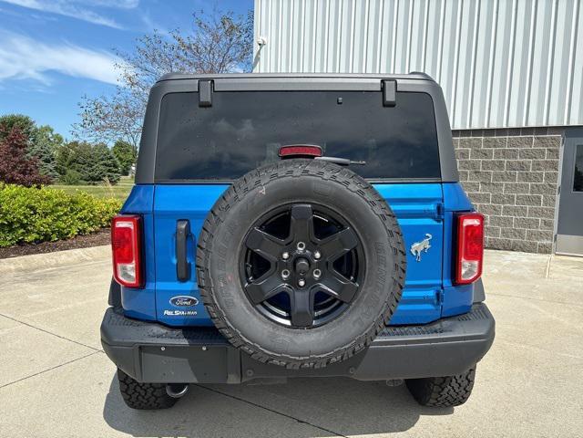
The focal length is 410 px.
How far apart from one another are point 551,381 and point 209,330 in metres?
2.61

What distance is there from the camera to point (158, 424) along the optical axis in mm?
2510

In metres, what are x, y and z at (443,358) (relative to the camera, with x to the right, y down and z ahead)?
(0.77, 0.70, 2.08)

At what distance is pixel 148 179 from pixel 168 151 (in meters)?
0.19

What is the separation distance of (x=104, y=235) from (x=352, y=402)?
7.43 metres

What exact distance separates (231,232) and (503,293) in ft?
15.6

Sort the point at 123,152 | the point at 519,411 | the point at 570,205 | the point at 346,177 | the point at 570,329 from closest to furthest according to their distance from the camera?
the point at 346,177
the point at 519,411
the point at 570,329
the point at 570,205
the point at 123,152

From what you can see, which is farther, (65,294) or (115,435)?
(65,294)

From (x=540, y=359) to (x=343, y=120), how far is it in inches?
108

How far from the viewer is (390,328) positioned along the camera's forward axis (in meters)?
2.15

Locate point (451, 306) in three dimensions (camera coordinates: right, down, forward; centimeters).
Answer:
(85, 46, 219)

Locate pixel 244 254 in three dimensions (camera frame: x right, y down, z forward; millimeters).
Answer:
(-219, 164, 1922)

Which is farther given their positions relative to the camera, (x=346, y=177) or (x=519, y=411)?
(x=519, y=411)

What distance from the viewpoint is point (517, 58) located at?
25.1ft

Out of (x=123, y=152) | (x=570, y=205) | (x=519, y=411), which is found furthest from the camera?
(x=123, y=152)

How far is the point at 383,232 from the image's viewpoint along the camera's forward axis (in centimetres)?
186

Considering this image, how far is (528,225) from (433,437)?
22.0 feet

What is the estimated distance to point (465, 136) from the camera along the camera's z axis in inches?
329

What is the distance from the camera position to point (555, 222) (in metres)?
7.67

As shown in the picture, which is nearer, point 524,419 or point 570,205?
point 524,419

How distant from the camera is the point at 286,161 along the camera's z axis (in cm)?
190

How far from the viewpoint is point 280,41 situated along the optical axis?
9.80 meters

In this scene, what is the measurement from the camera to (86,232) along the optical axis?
8.53m
